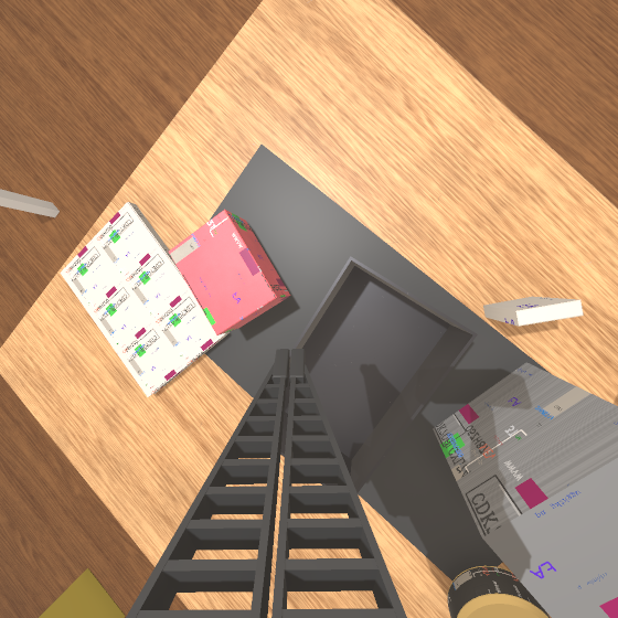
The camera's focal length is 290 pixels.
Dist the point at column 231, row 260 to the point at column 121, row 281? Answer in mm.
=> 159
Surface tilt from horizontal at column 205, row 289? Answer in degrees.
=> 0
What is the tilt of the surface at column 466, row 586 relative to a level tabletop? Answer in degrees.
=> 90
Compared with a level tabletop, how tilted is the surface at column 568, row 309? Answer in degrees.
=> 1
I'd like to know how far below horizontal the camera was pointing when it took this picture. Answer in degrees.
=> 78
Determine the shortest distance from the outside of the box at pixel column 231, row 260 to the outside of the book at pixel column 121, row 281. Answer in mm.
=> 12
